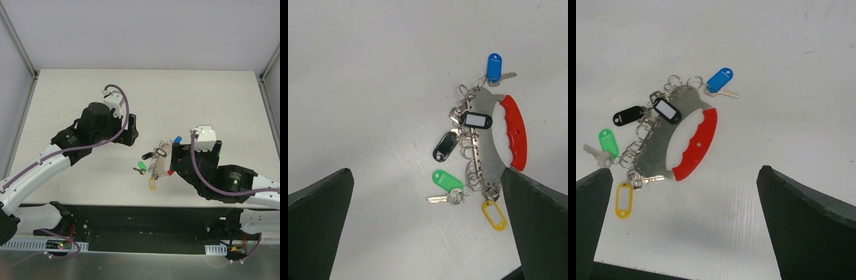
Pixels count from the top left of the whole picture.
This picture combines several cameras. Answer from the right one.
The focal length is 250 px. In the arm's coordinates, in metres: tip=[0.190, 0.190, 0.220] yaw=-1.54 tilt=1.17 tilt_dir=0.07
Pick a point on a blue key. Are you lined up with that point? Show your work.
Blue key: at (720, 80)
Going straight down, the gripper lands at: (697, 196)
Gap right in the image ≈ 0.038 m
Gap up in the image ≈ 0.171 m
Image right, in the arm's axes = (cos(yaw), sin(yaw)) = (cos(-1.54), sin(-1.54)) = (0.031, -1.000)
Image up, in the arm's axes = (-sin(yaw), cos(yaw)) = (1.000, 0.031)
Move = gap right × image right + gap up × image up = 0.038 × (0.031, -1.000) + 0.171 × (1.000, 0.031) = (0.172, -0.033) m
Target = tip + move = (0.190, 0.190) + (0.172, -0.033) = (0.362, 0.157) m
Distance to move = √(0.172² + (-0.033)²) = 0.175 m
Lined up (within 0.02 m)? 0.175 ≥ 0.02, so no
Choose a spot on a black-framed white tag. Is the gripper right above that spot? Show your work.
Black-framed white tag: at (667, 110)
Going straight down, the gripper lands at: (697, 196)
Gap right in the image ≈ -0.042 m
Gap up in the image ≈ 0.124 m
Image right, in the arm's axes = (cos(yaw), sin(yaw)) = (cos(-1.54), sin(-1.54)) = (0.031, -1.000)
Image up, in the arm's axes = (-sin(yaw), cos(yaw)) = (1.000, 0.031)
Move = gap right × image right + gap up × image up = -0.042 × (0.031, -1.000) + 0.124 × (1.000, 0.031) = (0.123, 0.046) m
Target = tip + move = (0.190, 0.190) + (0.123, 0.046) = (0.313, 0.236) m
Distance to move = √(0.123² + 0.046²) = 0.131 m
Lined up (within 0.02 m)? 0.131 ≥ 0.02, so no
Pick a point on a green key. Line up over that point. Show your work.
Green key: at (607, 142)
Going straight down, the gripper lands at: (697, 196)
Gap right in the image ≈ -0.131 m
Gap up in the image ≈ 0.079 m
Image right, in the arm's axes = (cos(yaw), sin(yaw)) = (cos(-1.54), sin(-1.54)) = (0.031, -1.000)
Image up, in the arm's axes = (-sin(yaw), cos(yaw)) = (1.000, 0.031)
Move = gap right × image right + gap up × image up = -0.131 × (0.031, -1.000) + 0.079 × (1.000, 0.031) = (0.075, 0.133) m
Target = tip + move = (0.190, 0.190) + (0.075, 0.133) = (0.265, 0.323) m
Distance to move = √(0.075² + 0.133²) = 0.153 m
Lined up already (within 0.02 m)? 0.153 ≥ 0.02, so no
